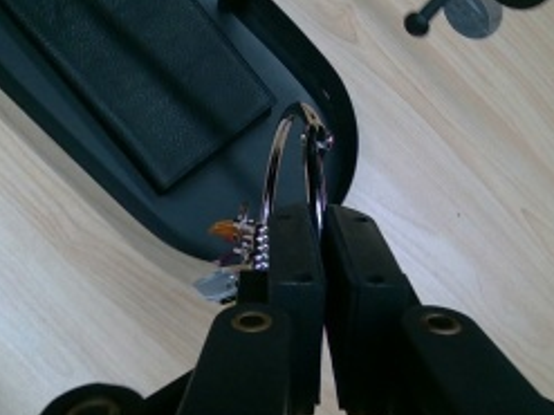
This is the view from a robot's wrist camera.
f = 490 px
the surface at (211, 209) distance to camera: 315mm
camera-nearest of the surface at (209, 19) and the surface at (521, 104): the surface at (209, 19)
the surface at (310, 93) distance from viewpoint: 335mm
